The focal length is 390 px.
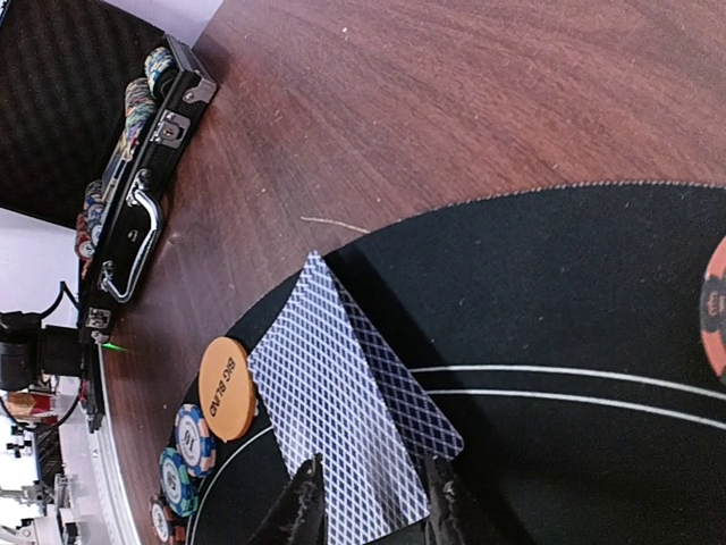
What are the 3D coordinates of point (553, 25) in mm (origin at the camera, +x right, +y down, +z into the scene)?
(59, -79, 97)

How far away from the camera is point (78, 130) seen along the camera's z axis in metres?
0.366

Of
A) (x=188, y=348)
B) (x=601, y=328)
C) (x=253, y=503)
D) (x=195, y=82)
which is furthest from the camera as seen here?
(x=195, y=82)

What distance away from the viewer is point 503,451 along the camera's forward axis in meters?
0.087

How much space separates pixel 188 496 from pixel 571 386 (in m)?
0.194

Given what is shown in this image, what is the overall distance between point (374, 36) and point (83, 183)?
46.3cm

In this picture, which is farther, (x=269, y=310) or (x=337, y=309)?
(x=269, y=310)

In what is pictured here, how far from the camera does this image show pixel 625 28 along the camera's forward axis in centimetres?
8.1

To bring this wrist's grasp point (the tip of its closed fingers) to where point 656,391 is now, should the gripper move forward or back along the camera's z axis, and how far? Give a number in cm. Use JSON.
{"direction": "back", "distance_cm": 2.6}

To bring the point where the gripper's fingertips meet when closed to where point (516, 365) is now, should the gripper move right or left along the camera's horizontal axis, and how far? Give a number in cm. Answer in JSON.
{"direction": "right", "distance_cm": 3.5}

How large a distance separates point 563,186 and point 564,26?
0.057 metres

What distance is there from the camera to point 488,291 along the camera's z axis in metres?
0.098

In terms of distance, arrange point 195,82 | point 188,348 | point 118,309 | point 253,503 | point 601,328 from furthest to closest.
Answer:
1. point 118,309
2. point 195,82
3. point 188,348
4. point 253,503
5. point 601,328

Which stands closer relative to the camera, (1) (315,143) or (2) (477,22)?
(2) (477,22)

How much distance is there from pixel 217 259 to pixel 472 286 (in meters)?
0.148

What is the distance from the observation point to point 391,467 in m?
0.093

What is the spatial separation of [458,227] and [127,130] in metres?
0.312

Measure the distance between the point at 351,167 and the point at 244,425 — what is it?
0.116 metres

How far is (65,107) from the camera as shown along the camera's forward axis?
339mm

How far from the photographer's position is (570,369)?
8.0 centimetres

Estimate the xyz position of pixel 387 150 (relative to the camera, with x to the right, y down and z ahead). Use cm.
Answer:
(0.7, -4.3, 13.3)

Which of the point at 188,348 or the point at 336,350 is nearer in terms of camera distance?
the point at 336,350

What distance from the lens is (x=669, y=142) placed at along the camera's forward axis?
72 millimetres

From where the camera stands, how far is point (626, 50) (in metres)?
0.081

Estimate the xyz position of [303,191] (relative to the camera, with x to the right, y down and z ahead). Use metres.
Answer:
(-0.028, -0.033, 0.160)

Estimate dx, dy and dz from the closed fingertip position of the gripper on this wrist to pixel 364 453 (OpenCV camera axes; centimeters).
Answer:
(-0.3, -0.3, 0.8)

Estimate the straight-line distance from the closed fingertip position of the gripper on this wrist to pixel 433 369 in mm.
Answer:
34
